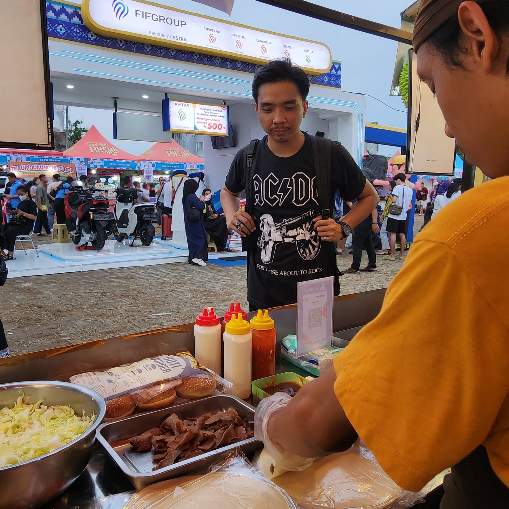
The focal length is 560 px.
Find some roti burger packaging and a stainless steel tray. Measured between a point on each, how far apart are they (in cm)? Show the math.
Roti burger packaging: pixel (151, 384), depth ≈ 121.4 cm
Stainless steel tray: pixel (153, 420), depth ≈ 113.1 cm
Difference in the image plane ≈ 5.5 cm
Depth difference = 121.4 − 113.1 = 8.3 cm
Total distance = √(difference in the image plane² + depth difference²) = √(5.5² + 8.3²) = 10.0 cm
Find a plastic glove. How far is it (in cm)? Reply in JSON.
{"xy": [273, 449], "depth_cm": 91.2}
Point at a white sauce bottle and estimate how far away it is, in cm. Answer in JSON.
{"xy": [238, 356], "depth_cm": 127.4}
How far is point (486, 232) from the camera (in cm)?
58.5
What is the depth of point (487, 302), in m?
0.58
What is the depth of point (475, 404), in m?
0.59
